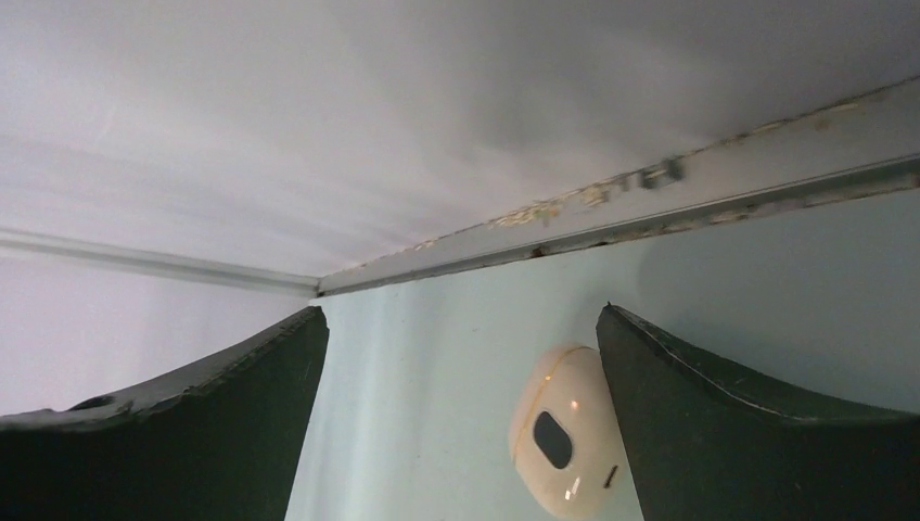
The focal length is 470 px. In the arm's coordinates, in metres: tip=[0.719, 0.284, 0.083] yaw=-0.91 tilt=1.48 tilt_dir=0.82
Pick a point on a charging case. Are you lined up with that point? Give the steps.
Charging case: at (563, 434)
Going straight down, the gripper lands at: (590, 343)
Gap right in the image ≈ 0.009 m, ignoring height (the point only appears left of the landing spot because of the viewpoint)
Gap up in the image ≈ -0.035 m
Image right, in the arm's axes = (cos(yaw), sin(yaw)) = (cos(-0.91), sin(-0.91)) = (0.614, -0.790)
Image up, in the arm's axes = (-sin(yaw), cos(yaw)) = (0.790, 0.614)
Move = gap right · image right + gap up · image up = 0.009 · (0.614, -0.790) + (-0.035) · (0.790, 0.614) = (-0.022, -0.029) m
New position = tip + move = (0.719, 0.284) + (-0.022, -0.029) = (0.697, 0.255) m
Length of the move = √((-0.022)² + (-0.029)²) = 0.036 m
Lined up (within 0.02 m)? 0.036 ≥ 0.02, so no
